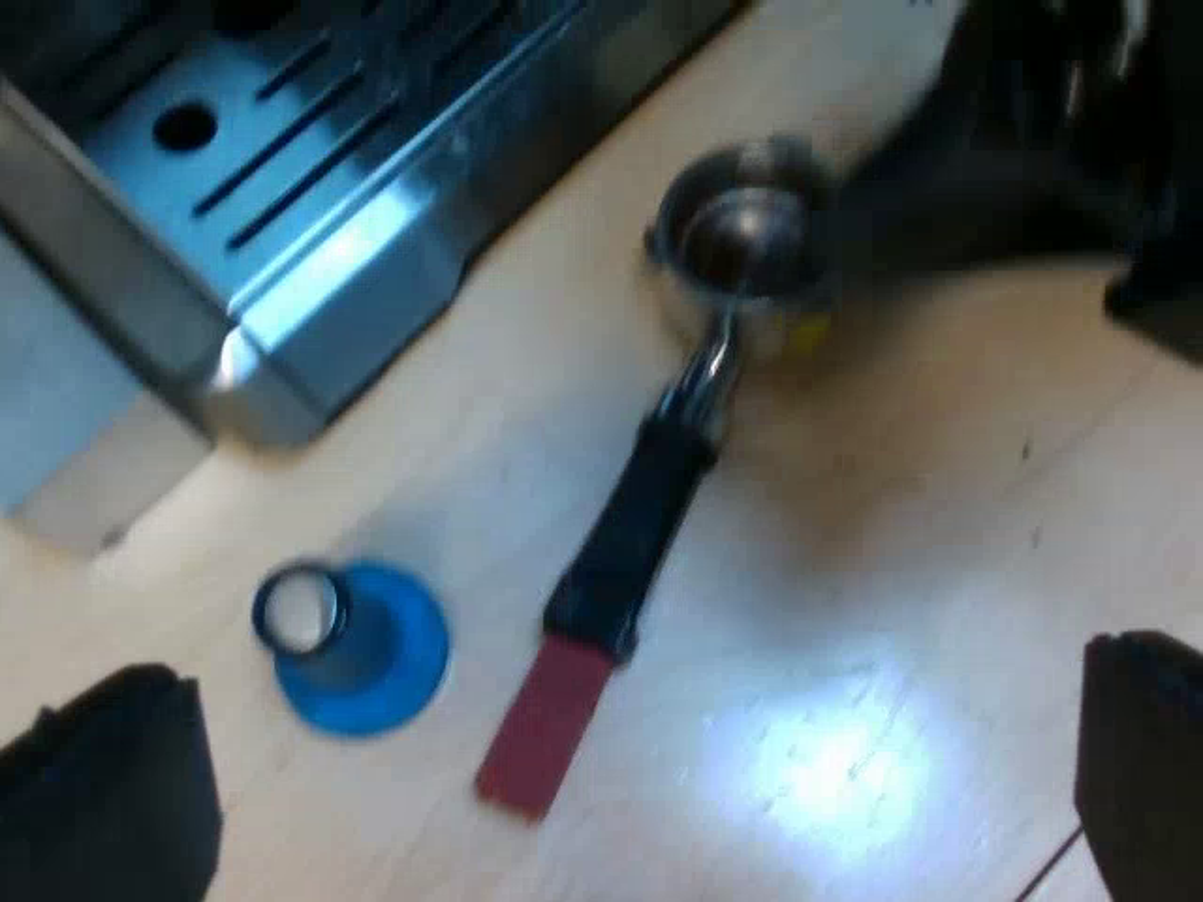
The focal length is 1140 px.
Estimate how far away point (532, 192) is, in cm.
37.1
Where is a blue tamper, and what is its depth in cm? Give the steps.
Pixel: (348, 649)
Edge pixels: (276, 675), (440, 602)
Size in the image = sqrt((440 - 276)^2 + (675 - 602)^2) = 180 px
Real size: about 5.0 cm
Depth = focal length * real size / size in the image = 1140 * 5.0 / 180 = 31.7 cm
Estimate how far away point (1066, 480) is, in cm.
35.0
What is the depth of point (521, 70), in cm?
33.7
